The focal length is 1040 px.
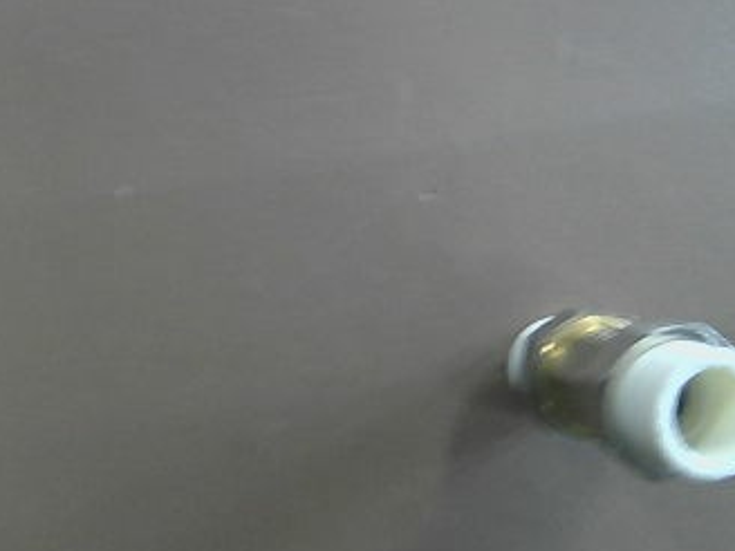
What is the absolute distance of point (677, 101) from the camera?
1.210 feet

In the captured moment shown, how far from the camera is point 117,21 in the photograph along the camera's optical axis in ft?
1.07

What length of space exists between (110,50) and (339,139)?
79mm

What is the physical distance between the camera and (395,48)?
34.8 centimetres

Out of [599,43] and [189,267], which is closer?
[189,267]

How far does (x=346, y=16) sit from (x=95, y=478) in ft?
0.56

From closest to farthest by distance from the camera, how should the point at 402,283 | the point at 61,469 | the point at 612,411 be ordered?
the point at 612,411, the point at 61,469, the point at 402,283

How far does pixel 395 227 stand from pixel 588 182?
69mm

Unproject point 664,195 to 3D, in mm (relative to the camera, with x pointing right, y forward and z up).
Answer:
(101, 368, 27)

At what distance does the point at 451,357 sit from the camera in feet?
1.16

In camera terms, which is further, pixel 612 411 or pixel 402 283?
pixel 402 283

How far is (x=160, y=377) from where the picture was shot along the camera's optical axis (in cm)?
33.1

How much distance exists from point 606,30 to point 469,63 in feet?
0.16

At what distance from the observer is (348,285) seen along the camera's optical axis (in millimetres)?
344

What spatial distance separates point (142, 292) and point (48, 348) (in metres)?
0.03

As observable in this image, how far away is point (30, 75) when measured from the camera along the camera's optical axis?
1.056 ft

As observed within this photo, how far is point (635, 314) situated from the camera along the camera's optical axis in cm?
36.5

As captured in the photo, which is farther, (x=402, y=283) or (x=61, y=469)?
(x=402, y=283)

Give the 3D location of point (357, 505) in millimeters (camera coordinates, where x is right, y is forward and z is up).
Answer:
(-3, 345, -76)

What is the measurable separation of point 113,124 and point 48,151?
0.073 ft

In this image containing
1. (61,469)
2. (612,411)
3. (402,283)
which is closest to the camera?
(612,411)

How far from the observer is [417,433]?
35.0cm

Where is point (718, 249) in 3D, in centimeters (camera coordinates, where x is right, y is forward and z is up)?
(12.1, 37.2, 0.9)
